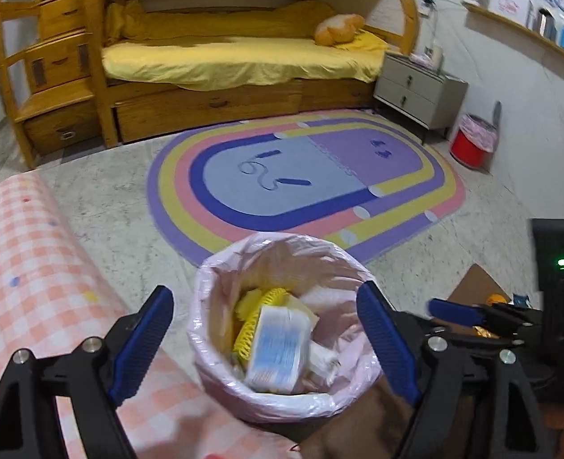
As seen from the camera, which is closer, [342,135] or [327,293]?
[327,293]

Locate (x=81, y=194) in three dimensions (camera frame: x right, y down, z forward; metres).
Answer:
(-0.733, -0.122, 0.812)

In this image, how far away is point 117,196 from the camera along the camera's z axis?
82.9cm

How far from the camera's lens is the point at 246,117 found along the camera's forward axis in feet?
4.21

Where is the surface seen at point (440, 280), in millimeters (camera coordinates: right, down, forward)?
(506, 164, 761)

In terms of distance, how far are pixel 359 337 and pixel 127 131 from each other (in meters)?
1.18

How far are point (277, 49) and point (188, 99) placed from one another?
0.59 meters

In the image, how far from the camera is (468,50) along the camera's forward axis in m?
1.14

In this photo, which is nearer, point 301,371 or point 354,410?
point 354,410

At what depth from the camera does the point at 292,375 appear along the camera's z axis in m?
0.32

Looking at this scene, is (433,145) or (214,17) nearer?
(433,145)

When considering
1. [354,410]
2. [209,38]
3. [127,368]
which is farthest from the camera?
[209,38]

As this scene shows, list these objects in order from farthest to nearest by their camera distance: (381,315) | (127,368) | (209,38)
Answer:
(209,38) → (381,315) → (127,368)

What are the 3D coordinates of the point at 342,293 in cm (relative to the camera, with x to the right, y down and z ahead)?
(10.0, 10.5, 43.8)

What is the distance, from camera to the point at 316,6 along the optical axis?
1924mm

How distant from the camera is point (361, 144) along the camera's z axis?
126.5cm

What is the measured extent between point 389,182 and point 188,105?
933 mm

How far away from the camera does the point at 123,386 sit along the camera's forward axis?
2.39 inches

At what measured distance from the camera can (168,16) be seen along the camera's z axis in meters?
1.53

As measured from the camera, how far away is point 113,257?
66.3cm

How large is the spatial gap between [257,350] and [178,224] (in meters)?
0.56

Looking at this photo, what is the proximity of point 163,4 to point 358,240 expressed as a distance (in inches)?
94.26

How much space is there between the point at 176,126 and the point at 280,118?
53.6cm
